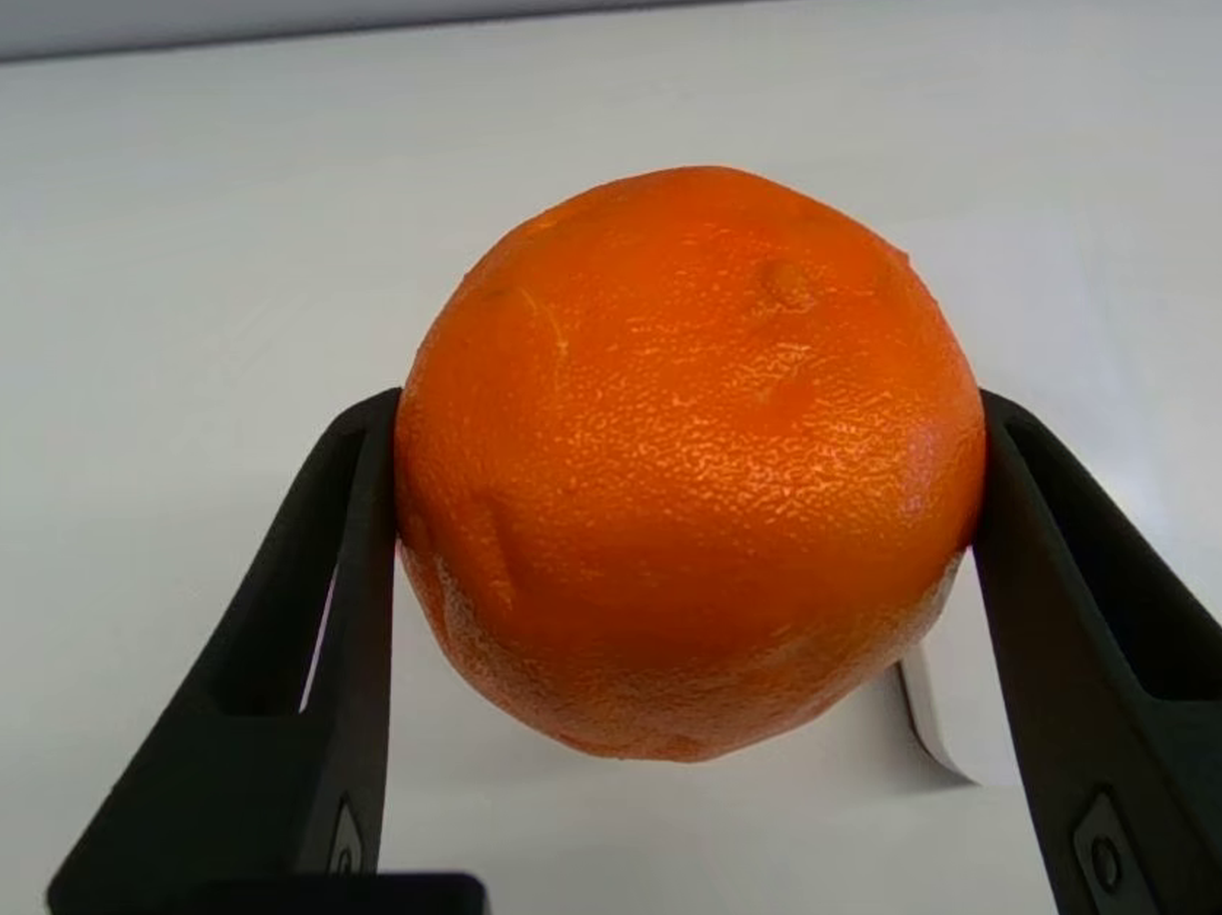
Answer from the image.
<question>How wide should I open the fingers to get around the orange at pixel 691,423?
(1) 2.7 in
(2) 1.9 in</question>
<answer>(1)</answer>
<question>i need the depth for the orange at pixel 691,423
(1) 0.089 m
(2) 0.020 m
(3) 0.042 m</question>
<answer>(1)</answer>
